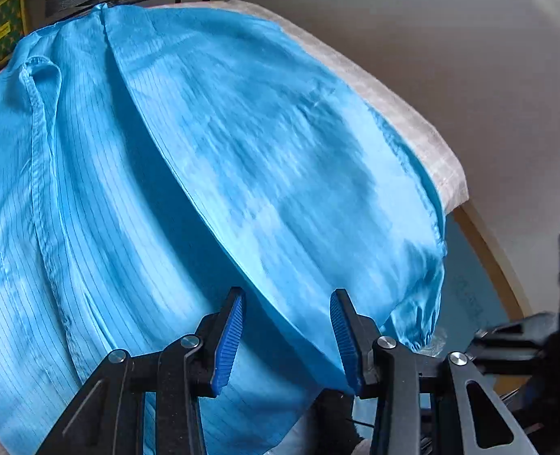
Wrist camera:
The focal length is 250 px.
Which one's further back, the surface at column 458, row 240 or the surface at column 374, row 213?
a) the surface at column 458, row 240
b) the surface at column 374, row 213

a) the surface at column 458, row 240

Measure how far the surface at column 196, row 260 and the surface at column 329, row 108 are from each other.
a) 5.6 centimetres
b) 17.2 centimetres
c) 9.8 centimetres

b) 17.2 centimetres

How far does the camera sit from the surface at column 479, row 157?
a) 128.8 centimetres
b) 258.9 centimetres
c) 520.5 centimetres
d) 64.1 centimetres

d) 64.1 centimetres

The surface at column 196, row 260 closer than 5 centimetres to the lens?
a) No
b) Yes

a) No

